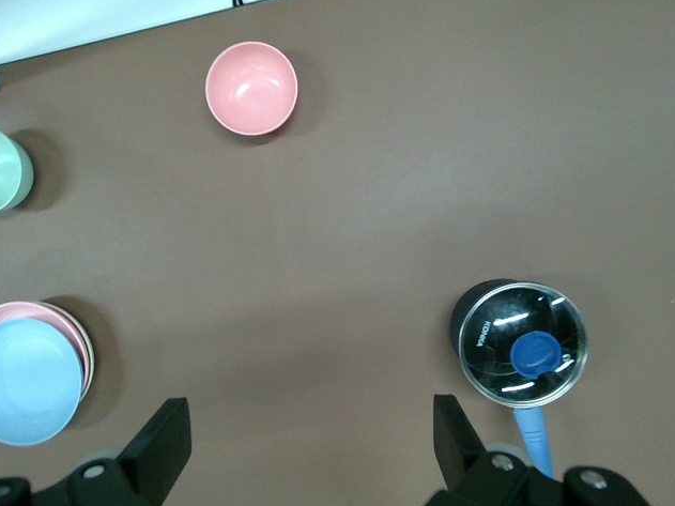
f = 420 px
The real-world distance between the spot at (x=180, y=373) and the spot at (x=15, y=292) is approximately 31.9 cm.
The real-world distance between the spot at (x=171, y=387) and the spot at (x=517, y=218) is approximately 62.3 cm.
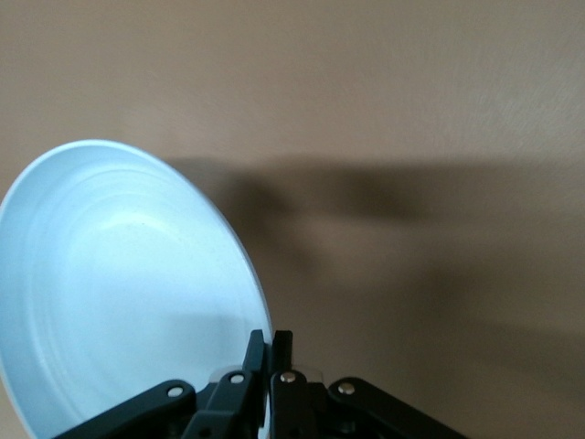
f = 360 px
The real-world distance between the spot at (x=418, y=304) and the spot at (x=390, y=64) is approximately 13.5 cm.
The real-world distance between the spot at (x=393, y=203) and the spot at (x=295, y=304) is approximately 9.5 cm.
